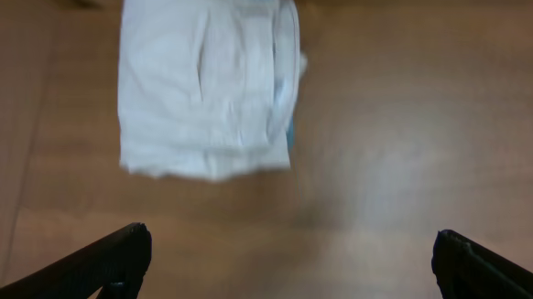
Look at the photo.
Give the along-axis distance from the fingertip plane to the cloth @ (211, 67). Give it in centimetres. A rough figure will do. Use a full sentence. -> The remaining forward travel before the fingers are even with the cloth @ (211, 67) is 34 centimetres.
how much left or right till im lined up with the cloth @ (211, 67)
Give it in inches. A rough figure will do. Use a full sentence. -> The horizontal offset in the image from the tool tip to the cloth @ (211, 67) is 5 inches left.
